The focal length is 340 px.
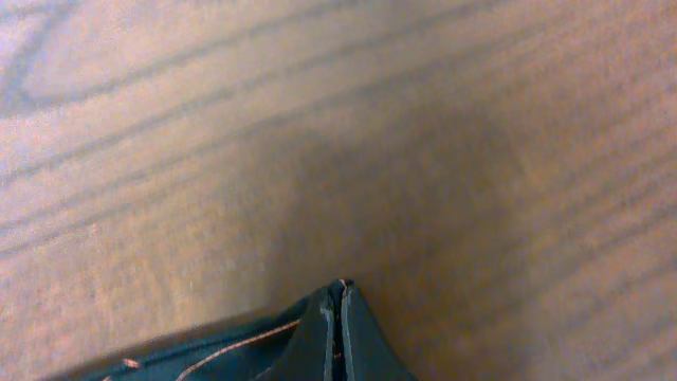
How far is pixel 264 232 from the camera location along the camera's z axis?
0.108 metres

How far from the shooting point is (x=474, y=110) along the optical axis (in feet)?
0.338

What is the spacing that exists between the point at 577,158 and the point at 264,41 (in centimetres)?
10.5

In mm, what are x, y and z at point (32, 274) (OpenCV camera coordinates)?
(-108, 31, 121)

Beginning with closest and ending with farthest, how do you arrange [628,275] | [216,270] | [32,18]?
1. [628,275]
2. [216,270]
3. [32,18]

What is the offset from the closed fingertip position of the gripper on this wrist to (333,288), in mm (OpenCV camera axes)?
(0, -8, -2)

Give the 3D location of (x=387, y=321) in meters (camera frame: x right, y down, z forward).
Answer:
(0.015, 0.037, 0.097)

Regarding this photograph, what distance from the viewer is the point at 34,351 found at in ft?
0.378

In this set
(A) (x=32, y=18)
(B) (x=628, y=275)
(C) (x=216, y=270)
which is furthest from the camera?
(A) (x=32, y=18)

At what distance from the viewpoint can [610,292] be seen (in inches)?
3.45

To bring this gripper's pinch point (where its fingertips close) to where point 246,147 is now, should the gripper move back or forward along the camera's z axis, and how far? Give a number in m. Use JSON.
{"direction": "forward", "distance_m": 0.020}

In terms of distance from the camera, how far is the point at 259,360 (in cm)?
10.1

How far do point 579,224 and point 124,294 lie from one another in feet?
0.459

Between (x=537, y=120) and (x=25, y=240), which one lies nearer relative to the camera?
(x=537, y=120)

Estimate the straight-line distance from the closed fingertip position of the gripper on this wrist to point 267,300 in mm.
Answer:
23

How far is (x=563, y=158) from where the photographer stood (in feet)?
0.314

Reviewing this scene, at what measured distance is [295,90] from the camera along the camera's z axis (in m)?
0.115

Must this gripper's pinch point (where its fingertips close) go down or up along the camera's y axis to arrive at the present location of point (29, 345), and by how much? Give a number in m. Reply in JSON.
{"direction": "down", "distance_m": 0.018}

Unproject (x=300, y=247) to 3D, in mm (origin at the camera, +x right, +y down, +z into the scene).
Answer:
(-11, 18, 105)

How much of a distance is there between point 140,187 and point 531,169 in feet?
0.414

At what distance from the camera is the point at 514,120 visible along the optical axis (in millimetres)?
100

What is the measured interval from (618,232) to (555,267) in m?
0.018

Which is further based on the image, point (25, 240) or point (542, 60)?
point (25, 240)

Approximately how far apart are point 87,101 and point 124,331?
8.7cm

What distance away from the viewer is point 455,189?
0.327ft
